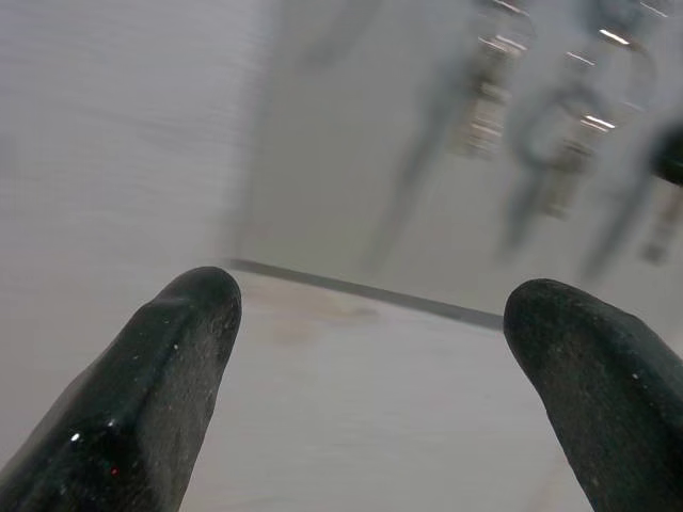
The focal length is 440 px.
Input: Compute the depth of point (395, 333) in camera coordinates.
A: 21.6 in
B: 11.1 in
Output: B
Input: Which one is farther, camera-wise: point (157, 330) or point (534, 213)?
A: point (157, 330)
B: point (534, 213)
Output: B
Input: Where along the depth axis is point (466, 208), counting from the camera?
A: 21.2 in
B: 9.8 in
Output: B
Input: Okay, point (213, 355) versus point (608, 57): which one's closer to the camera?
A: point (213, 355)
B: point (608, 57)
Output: A
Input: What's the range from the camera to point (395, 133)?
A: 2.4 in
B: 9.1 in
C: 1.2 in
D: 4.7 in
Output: B
